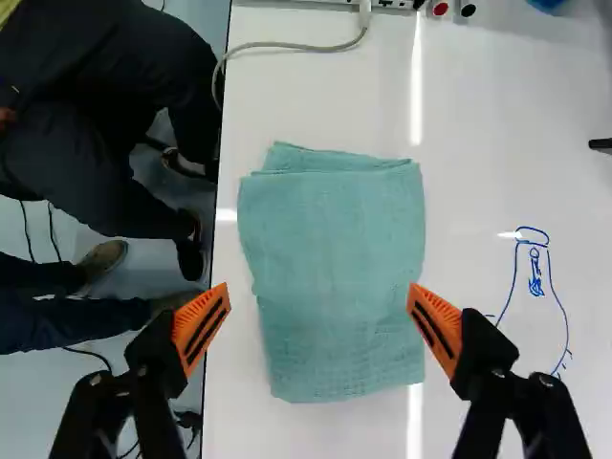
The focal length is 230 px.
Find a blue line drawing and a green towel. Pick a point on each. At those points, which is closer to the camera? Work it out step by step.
Blue line drawing: at (538, 248), depth ≈ 25.6 cm
Green towel: at (332, 220), depth ≈ 22.8 cm
Compare the depths: 22.8 < 25.6
Closer to the camera: green towel
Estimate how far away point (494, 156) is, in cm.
26.3
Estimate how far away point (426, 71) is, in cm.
26.7
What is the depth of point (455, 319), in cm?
13.1
